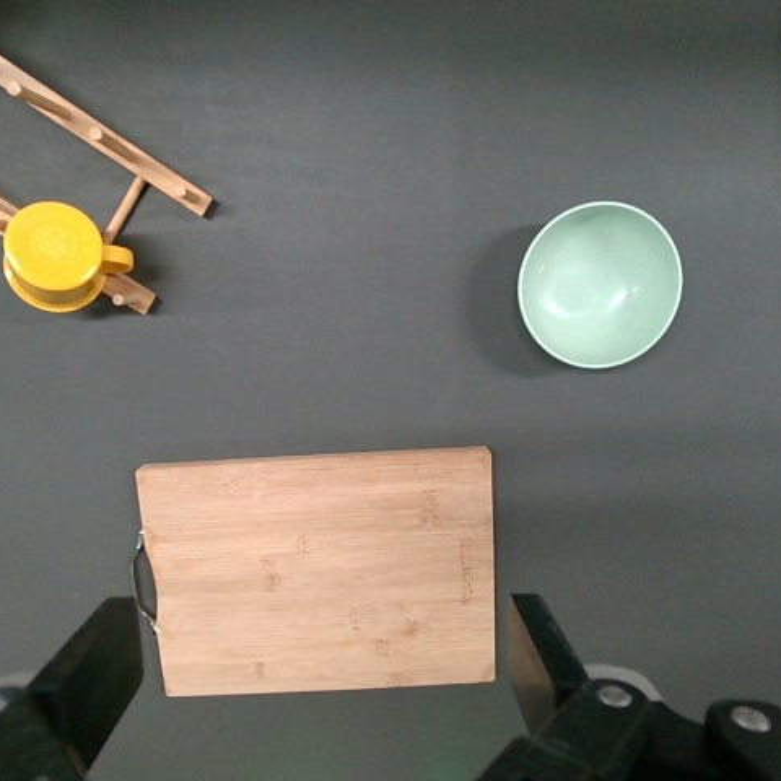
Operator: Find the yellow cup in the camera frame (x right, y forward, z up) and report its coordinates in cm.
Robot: (-22.5, 46.0, 10.0)
